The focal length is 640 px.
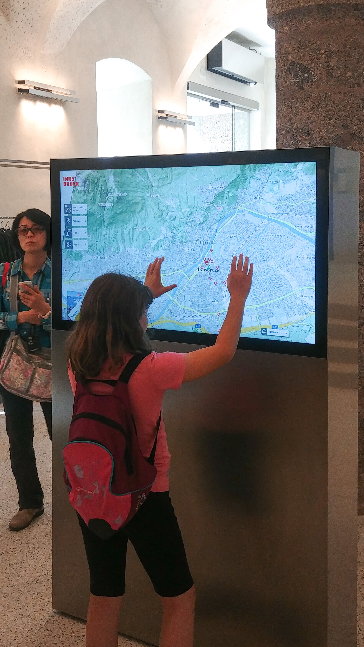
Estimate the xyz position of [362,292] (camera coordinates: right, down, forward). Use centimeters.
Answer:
(88, -15, 312)

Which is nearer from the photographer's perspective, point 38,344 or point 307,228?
point 307,228

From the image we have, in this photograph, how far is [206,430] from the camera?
2008 millimetres

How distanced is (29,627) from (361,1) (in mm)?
2938

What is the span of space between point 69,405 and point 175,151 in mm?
9129

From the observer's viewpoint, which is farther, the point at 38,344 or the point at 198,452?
the point at 38,344

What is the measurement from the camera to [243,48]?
13.5 metres

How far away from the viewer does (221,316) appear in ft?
6.16

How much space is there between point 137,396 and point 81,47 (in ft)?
25.4

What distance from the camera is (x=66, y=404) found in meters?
2.25

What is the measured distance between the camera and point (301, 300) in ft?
5.69

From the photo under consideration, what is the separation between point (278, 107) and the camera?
312 cm

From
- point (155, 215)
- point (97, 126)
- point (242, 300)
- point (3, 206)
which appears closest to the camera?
point (242, 300)

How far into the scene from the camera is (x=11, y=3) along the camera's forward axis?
682cm

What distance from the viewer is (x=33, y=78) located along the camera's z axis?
7422 mm

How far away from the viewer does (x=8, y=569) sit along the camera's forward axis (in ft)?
8.98

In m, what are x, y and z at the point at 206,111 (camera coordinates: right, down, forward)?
(0.55, -4.74, 14.30)

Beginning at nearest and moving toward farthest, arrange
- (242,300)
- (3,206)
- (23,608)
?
1. (242,300)
2. (23,608)
3. (3,206)

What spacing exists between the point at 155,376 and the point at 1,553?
177 centimetres

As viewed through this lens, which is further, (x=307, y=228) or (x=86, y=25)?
(x=86, y=25)

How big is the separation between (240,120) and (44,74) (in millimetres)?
8266

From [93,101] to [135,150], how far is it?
1.72 meters

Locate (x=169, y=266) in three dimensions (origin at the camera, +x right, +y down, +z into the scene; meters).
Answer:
(-0.04, -0.18, 1.96)
